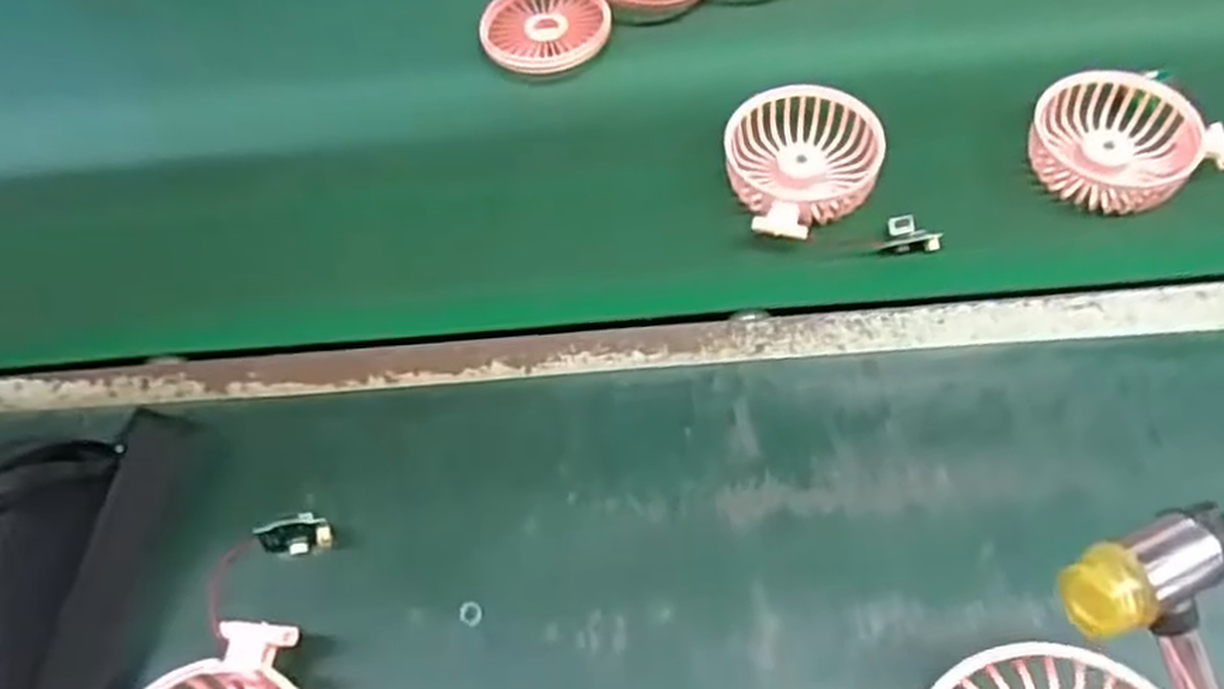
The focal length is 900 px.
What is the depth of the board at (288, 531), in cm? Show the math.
Endpoints: (259, 545), (332, 525)
True size ≈ 3.5 cm
Size in the image = √((332 − 259)² + (545 − 525)²) = 76 px
Distance = focal length × true size / size in the image = 900 × 3.5 / 76 = 41.4 cm
